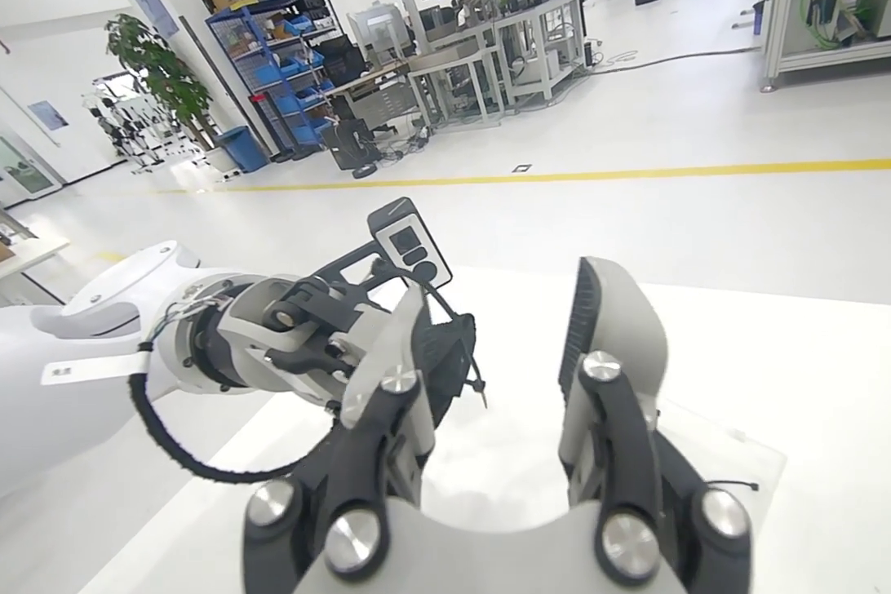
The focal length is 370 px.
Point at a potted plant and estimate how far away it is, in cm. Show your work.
Position in the image: (139, 47)
Edge pixels: (152, 94), (184, 63)
Size in the image = √((184 - 152)² + (94 - 63)²) = 45 px
Physical size ≈ 51.6 cm
Depth = focal length · physical size / size in the image = 370 · 51.6 / 45 = 424.3 cm
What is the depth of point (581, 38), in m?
3.85
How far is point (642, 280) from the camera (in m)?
1.49
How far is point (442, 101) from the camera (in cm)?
392.4
